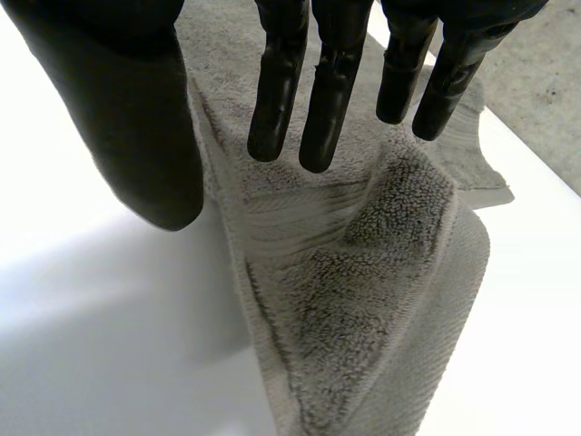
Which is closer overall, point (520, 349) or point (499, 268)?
point (520, 349)

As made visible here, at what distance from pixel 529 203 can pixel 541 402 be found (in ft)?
0.885

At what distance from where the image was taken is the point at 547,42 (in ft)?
1.841

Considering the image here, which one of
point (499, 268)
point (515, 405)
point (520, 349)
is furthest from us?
point (499, 268)

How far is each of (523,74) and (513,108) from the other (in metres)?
0.054

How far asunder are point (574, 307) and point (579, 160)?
1.317ft

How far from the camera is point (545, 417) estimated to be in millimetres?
180

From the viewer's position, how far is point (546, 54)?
565 mm

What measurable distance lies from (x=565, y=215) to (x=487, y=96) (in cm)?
29.0

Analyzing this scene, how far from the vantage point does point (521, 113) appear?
60.0cm

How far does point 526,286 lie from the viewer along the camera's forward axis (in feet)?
0.835

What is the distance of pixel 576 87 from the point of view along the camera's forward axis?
0.544 meters

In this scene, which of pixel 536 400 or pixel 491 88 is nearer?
pixel 536 400

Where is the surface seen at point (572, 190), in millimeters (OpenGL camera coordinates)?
(452, 39, -562)

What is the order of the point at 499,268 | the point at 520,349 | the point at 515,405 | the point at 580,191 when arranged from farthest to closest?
the point at 580,191 > the point at 499,268 > the point at 520,349 > the point at 515,405

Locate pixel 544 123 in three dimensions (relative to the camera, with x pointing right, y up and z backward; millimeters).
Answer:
(421, 149, -580)

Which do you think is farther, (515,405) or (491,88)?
(491,88)

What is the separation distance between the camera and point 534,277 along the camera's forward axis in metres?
0.271

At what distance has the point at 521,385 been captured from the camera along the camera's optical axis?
18.6 cm

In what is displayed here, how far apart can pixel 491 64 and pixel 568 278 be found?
0.466 metres

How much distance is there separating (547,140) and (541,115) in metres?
0.042

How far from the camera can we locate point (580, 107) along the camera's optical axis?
0.544 meters

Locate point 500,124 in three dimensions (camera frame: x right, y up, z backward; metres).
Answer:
(0.358, 0.151, -0.595)
